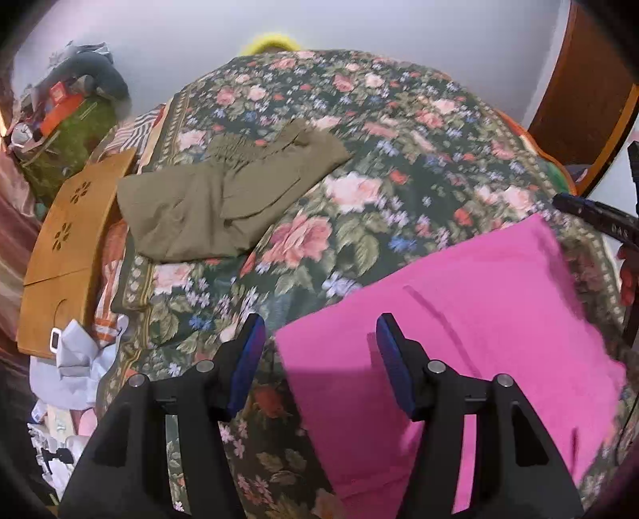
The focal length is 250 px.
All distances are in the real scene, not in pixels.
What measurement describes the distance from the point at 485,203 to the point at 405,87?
1.132 ft

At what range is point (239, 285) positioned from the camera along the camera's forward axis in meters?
0.242

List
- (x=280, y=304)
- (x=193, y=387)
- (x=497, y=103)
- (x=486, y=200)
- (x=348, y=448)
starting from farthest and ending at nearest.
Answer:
(x=497, y=103)
(x=486, y=200)
(x=280, y=304)
(x=348, y=448)
(x=193, y=387)

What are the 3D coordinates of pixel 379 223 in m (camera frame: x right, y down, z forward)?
(0.053, -0.031, 0.217)

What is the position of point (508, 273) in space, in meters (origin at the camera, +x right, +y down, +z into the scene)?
(0.162, 0.014, 0.166)

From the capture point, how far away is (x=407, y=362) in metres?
0.081

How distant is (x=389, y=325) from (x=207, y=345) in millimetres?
175

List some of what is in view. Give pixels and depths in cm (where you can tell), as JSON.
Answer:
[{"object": "floral bedspread", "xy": [399, 140], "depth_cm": 28.8}, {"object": "wooden board", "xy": [67, 240]}]

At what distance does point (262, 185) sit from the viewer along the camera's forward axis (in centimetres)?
31.3

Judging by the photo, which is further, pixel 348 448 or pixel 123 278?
pixel 123 278

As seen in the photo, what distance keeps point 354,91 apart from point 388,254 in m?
0.441

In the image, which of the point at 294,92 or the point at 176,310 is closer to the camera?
the point at 176,310

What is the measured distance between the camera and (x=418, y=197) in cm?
24.3

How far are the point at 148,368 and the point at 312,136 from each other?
347 millimetres

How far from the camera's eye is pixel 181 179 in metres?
0.315

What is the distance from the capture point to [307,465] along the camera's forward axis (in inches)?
4.16

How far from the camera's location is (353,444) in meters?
0.097

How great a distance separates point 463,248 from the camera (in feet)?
0.642
